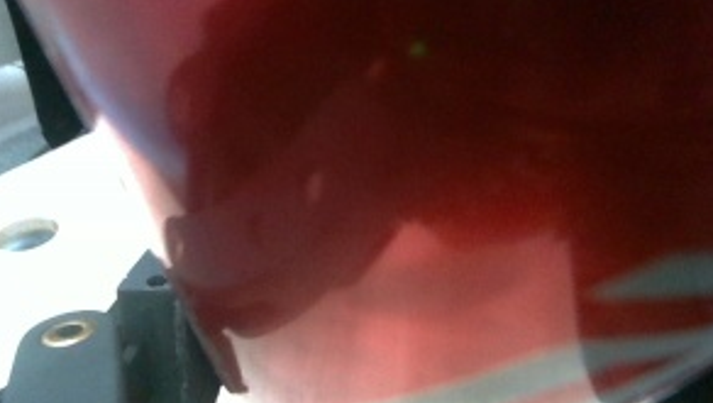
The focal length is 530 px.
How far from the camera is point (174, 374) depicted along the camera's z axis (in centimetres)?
7.8

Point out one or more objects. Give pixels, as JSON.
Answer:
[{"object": "can", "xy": [509, 206]}]

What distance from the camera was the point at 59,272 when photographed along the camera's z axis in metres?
0.395

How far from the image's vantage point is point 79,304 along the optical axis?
373 mm

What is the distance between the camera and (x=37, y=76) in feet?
4.428

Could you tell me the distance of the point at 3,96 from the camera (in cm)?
165.2

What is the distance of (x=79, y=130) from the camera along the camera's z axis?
1.527 m

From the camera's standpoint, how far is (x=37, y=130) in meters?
1.791

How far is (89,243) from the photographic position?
1.395ft
